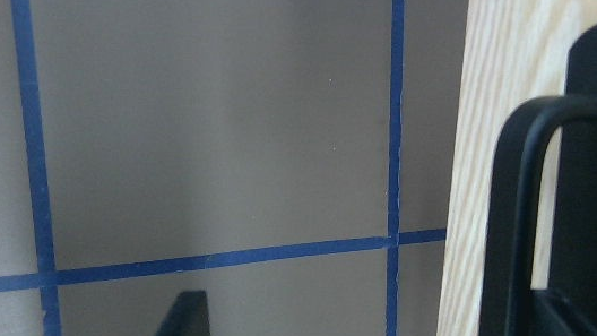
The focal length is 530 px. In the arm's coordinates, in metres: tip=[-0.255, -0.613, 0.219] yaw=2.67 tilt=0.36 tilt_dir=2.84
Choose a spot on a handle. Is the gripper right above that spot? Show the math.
Handle: at (510, 280)
Spot straight below the gripper: (241, 189)
Offset right in the image ~ 0.029 m
Offset up in the image ~ 0.015 m, after correcting for the viewing angle (in raw pixels, the point is below the landing spot)
Image right, in the arm's axes = (cos(yaw), sin(yaw)) = (cos(2.67), sin(2.67)) = (-0.891, 0.454)
Image up, in the arm's axes = (-sin(yaw), cos(yaw)) = (-0.454, -0.891)
Move = offset right * image right + offset up * image up = 0.029 * (-0.891, 0.454) + 0.015 * (-0.454, -0.891) = (-0.033, 0.000) m
Target = tip + move = (-0.255, -0.613) + (-0.033, 0.000) = (-0.288, -0.613) m
Distance to move = sqrt((-0.033)**2 + 0.000**2) = 0.033 m
Lined up (within 0.02 m)? 0.033 >= 0.02, so no
